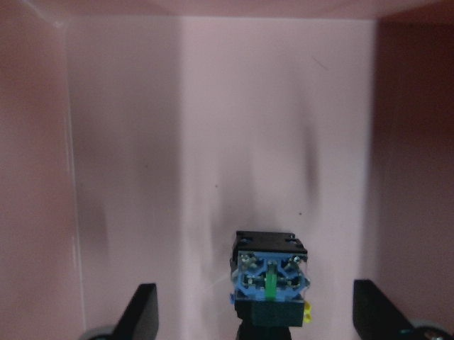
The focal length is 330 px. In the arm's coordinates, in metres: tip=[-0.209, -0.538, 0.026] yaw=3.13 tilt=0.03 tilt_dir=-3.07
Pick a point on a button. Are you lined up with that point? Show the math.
Button: at (270, 280)
Where the gripper would land: (253, 289)
Error right in the image ≈ 0.008 m
Error up in the image ≈ 0.008 m
Image right, in the arm's axes = (cos(yaw), sin(yaw)) = (cos(3.13), sin(3.13)) = (-1.000, 0.012)
Image up, in the arm's axes = (-sin(yaw), cos(yaw)) = (-0.012, -1.000)
Move = error right × image right + error up × image up = 0.008 × (-1.000, 0.012) + 0.008 × (-0.012, -1.000) = (-0.008, -0.008) m
Goal = tip + move = (-0.209, -0.538) + (-0.008, -0.008) = (-0.217, -0.546) m
Distance to move = √((-0.008)² + (-0.008)²) = 0.011 m
Lined up (within 0.02 m)? 0.011 < 0.02, so yes
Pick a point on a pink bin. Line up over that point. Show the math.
Pink bin: at (42, 177)
Where the gripper would land: (253, 289)
Error right in the image ≈ -0.094 m
Error up in the image ≈ 0.058 m
Image right, in the arm's axes = (cos(yaw), sin(yaw)) = (cos(3.13), sin(3.13)) = (-1.000, 0.012)
Image up, in the arm's axes = (-sin(yaw), cos(yaw)) = (-0.012, -1.000)
Move = error right × image right + error up × image up = -0.094 × (-1.000, 0.012) + 0.058 × (-0.012, -1.000) = (0.093, -0.059) m
Goal = tip + move = (-0.209, -0.538) + (0.093, -0.059) = (-0.116, -0.597) m
Distance to move = √(0.093² + (-0.059)²) = 0.110 m
Lined up before the move (within 0.02 m)? 0.110 ≥ 0.02, so no
